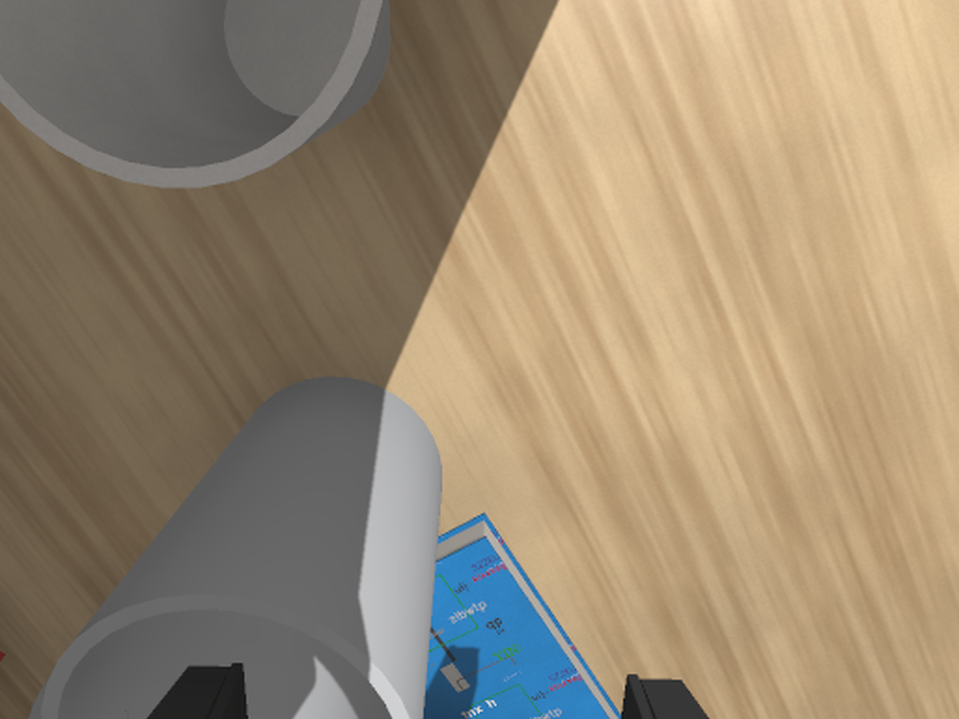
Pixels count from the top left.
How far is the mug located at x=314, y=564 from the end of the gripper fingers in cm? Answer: 3.2 cm
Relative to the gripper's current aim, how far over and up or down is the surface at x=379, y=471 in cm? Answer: 1.5 cm left and 1.5 cm up
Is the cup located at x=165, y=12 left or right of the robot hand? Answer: left
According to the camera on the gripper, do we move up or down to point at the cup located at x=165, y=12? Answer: up
